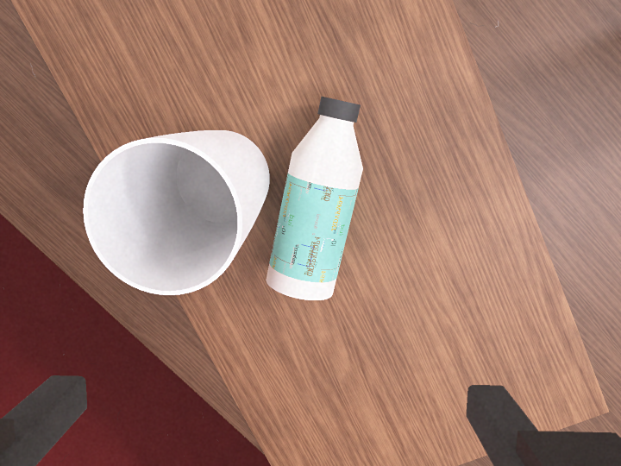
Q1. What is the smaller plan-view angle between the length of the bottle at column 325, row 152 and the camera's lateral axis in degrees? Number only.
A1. 78

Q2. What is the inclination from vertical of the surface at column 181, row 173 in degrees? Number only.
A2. 89

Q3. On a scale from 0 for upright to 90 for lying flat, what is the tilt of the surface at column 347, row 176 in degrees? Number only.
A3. 53

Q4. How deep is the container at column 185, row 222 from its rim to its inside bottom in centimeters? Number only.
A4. 14.7

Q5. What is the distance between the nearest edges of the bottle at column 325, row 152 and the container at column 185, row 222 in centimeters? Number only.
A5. 1.3

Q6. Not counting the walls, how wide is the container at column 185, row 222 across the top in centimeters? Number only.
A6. 8.3

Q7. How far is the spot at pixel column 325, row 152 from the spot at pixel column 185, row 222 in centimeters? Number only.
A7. 12.5

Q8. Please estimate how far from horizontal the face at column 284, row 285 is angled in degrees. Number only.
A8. 25

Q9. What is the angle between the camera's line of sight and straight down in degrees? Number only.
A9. 15

